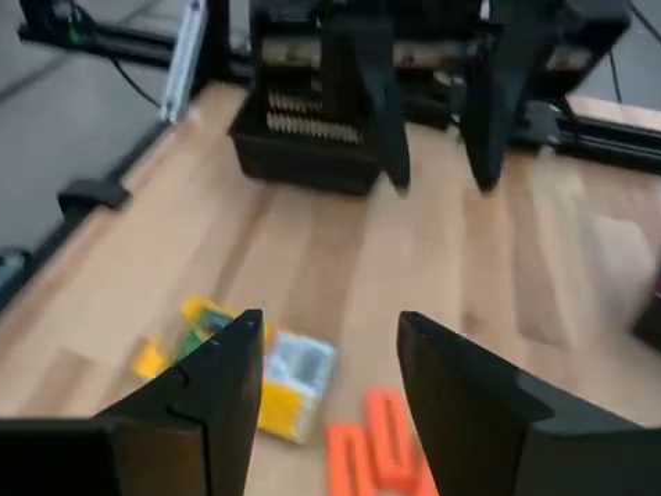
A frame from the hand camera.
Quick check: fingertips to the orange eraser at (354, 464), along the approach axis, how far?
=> 103mm
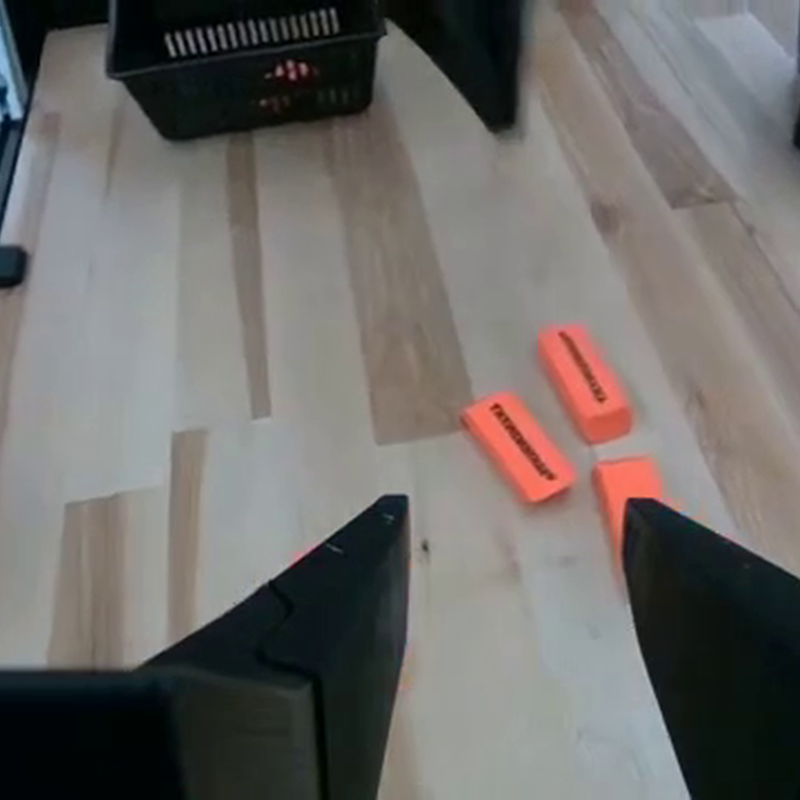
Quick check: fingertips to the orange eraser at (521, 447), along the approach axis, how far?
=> 173mm
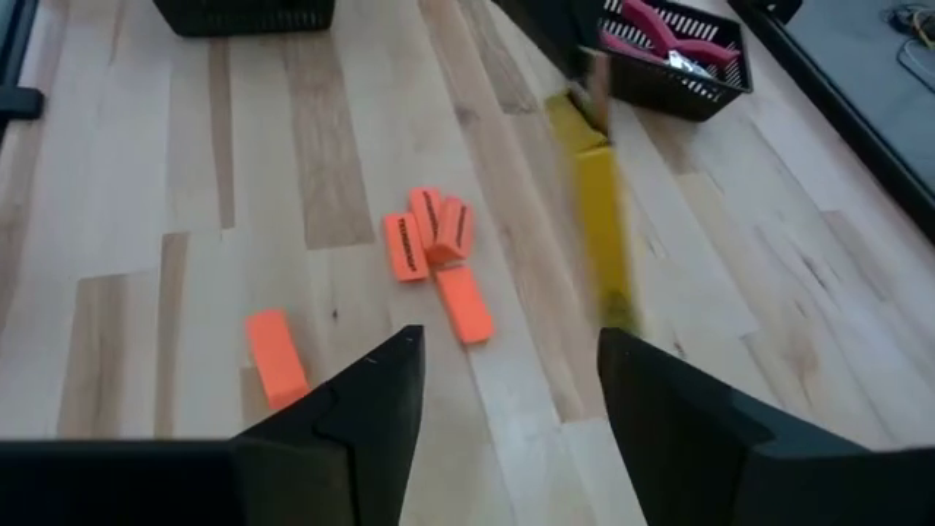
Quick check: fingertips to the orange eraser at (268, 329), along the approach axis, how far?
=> 147mm
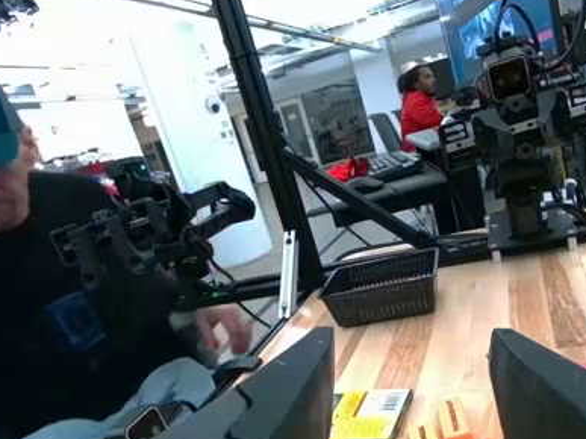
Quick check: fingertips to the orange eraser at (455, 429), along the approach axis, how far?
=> 227mm
